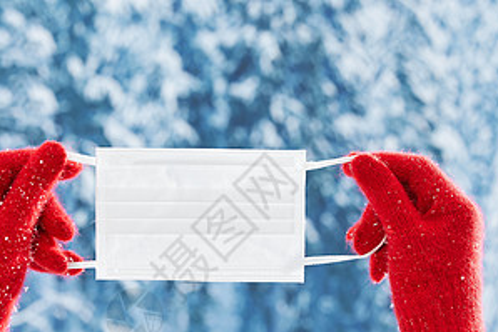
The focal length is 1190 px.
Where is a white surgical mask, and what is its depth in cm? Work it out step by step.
Pixel: (203, 216)
Edge pixels: (96, 212), (370, 252)
Size in pixels = √((370 − 96)² + (252 − 212)²) = 277 px
Real size ≈ 24.0 cm
Depth = focal length × real size / size in pixels = 1190 × 24.0 / 277 = 103.1 cm
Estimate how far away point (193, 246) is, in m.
1.038
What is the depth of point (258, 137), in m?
1.246
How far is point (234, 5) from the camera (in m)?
1.253
